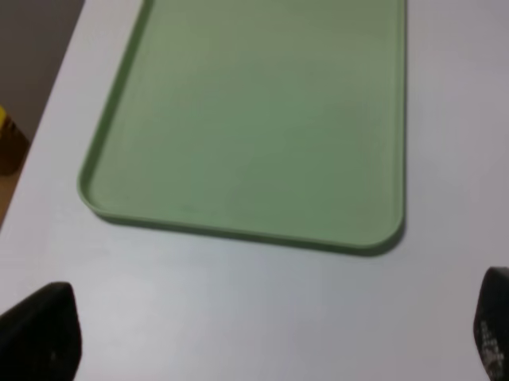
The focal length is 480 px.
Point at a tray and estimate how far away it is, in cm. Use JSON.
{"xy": [254, 119], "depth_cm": 44.4}
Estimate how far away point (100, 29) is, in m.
0.52
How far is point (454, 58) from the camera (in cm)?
47.6
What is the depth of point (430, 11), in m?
0.51
